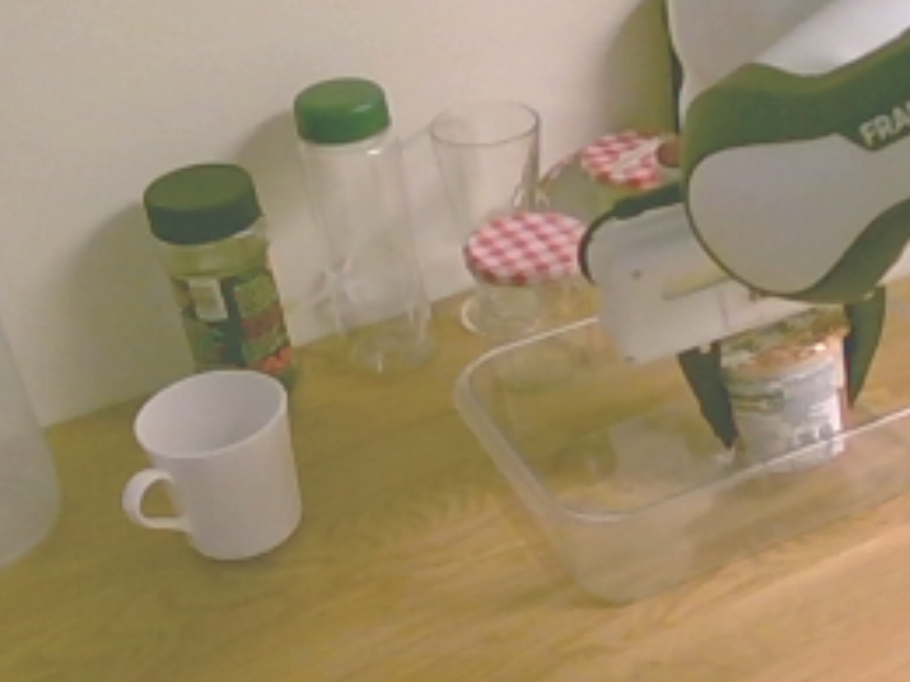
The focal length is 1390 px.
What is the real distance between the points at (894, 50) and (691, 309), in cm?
27.4
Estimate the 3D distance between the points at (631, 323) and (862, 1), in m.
0.221
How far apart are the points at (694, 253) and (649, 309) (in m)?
0.038
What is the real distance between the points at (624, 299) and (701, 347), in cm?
7.0
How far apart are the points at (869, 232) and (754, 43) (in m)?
0.138
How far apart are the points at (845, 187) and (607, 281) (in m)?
0.227
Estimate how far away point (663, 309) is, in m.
0.710
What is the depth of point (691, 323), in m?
0.723
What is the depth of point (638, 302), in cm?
70.1
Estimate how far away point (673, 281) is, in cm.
70.2
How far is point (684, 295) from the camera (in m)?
0.708
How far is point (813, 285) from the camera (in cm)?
52.7
